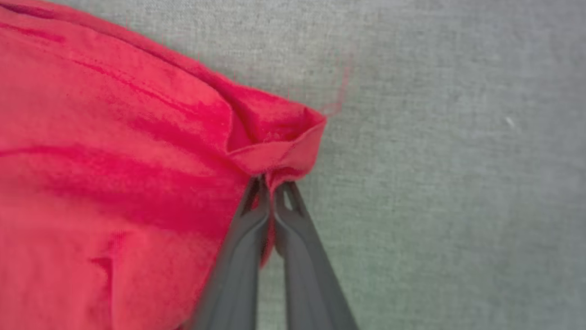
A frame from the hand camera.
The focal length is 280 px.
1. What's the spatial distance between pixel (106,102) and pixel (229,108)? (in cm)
about 5.7 cm
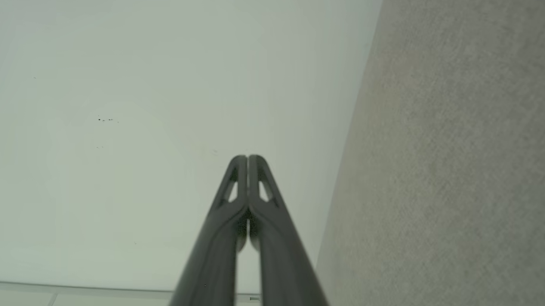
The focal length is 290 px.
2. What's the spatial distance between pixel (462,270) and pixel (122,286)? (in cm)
about 118.1 cm
